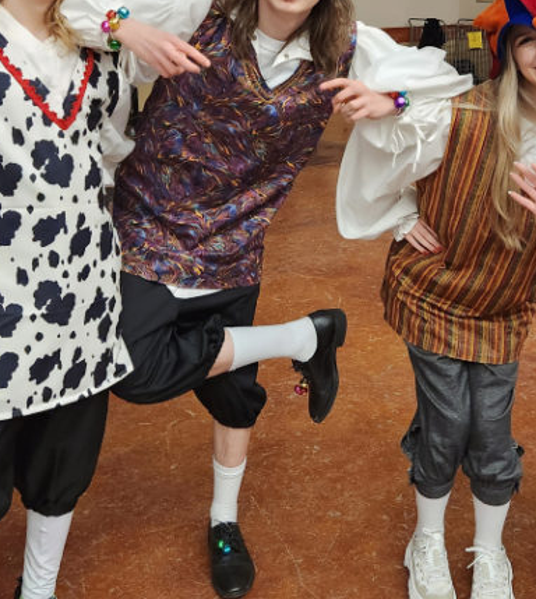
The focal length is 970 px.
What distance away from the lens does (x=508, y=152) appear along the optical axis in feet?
6.30

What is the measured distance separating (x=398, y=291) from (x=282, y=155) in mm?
397

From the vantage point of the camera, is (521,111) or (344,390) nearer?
(521,111)

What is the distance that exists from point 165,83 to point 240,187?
0.88ft

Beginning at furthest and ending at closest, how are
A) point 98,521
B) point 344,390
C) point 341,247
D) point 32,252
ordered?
point 341,247, point 344,390, point 98,521, point 32,252

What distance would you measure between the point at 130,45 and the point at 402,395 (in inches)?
77.3

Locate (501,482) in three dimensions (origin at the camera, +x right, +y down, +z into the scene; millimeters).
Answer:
(535, 419, 2175)

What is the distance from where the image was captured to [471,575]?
2371mm

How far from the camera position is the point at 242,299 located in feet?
7.52

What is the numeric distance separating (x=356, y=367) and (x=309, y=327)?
1254mm

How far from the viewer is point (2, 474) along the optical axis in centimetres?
190

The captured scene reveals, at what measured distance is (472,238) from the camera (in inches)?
79.0

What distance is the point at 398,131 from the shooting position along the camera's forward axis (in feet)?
6.36

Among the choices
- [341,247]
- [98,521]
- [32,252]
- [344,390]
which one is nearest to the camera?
[32,252]

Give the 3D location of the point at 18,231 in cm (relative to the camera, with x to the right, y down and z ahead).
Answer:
(-43, -12, 176)

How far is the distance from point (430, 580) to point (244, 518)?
2.05 ft

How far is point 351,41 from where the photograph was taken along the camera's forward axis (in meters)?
2.03

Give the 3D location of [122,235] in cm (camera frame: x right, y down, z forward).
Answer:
(-31, -14, 214)

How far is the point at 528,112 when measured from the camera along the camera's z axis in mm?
1956

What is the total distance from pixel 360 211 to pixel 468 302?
31cm

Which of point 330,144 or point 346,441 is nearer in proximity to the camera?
point 346,441

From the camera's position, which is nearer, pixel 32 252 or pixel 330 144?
pixel 32 252

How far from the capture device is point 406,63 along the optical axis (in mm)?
1957
